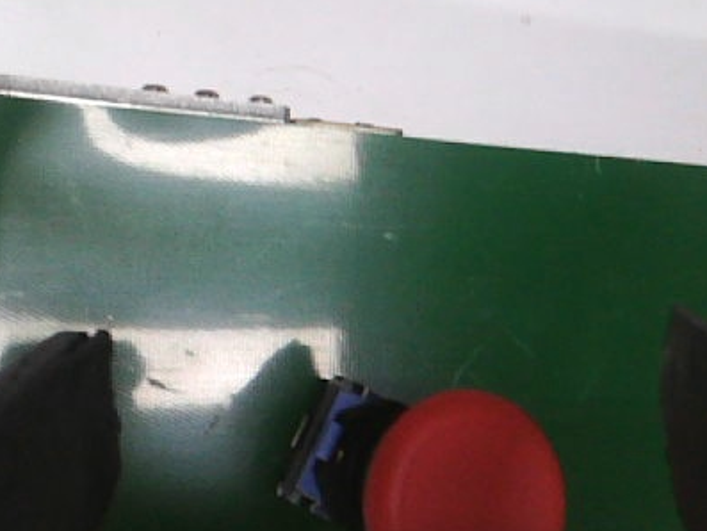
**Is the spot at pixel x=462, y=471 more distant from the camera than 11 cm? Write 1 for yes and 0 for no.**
1

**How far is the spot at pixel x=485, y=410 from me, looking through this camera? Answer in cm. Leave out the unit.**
17.2

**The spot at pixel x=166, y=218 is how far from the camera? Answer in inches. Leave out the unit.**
8.8

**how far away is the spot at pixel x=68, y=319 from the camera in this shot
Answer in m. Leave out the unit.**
0.216

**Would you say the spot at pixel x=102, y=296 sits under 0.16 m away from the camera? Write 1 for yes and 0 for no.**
0

